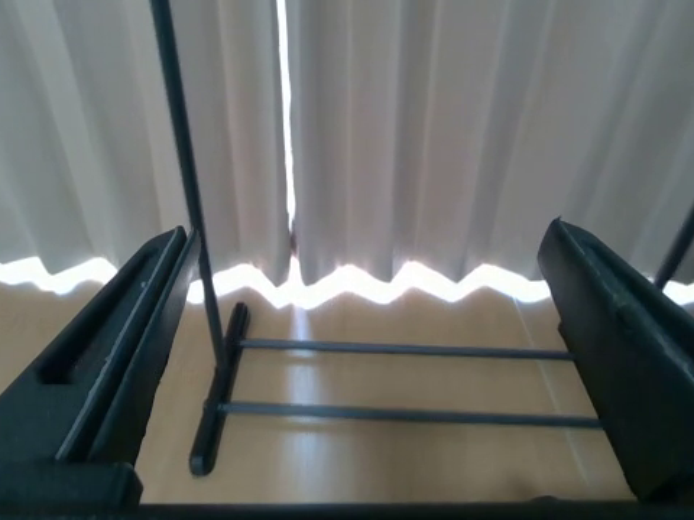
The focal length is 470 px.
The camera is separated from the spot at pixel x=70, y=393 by twelve centimetres.
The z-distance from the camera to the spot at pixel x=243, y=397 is eighty-eight centimetres.
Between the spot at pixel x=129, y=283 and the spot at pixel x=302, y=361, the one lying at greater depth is the spot at pixel x=302, y=361.
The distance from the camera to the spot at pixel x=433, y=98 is eighty-eight centimetres.
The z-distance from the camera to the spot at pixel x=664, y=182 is ninety-six centimetres.
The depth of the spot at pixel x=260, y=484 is seventy-five centimetres.
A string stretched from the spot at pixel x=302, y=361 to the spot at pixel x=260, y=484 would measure twenty-six centimetres.
